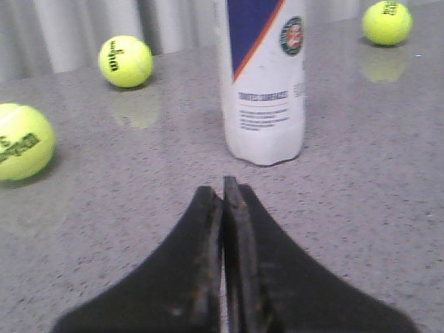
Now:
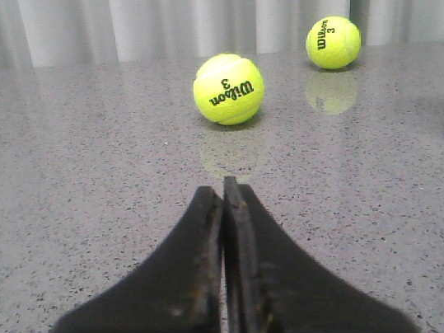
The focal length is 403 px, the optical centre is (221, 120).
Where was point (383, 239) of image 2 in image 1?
hidden
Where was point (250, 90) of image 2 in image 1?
[36, 141]
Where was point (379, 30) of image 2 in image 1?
[172, 37]
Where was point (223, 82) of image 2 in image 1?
[1, 139]
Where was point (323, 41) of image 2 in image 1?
[114, 63]
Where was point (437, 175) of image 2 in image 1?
hidden
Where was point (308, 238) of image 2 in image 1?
hidden
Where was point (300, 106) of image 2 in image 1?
[99, 139]
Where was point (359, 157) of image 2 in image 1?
[155, 191]
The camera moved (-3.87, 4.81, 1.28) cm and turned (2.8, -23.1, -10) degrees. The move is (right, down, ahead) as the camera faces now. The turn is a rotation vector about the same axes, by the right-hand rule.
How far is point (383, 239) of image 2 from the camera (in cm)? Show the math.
Same point in image 1: hidden, so can't triangulate
Depth ≈ 22.8 cm
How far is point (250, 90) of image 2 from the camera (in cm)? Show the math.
Same point in image 1: (36, 141)
Lens distortion: small
With the camera's turn undone = (36, 141) rotated by (-2.8, 23.1, 10) degrees = (207, 142)
Disparity in y = 142 - 90 = 52 px
Pixels from centre = 142 - 120 = 22 px
Depth = (focal length · move down - pixels from centre · move ahead) / disparity = (403 · 4.81 - 22 · 1.28) / 52 = (1938.43 - 28.16) / 52 = 1910.27 / 52 = 36.7 cm
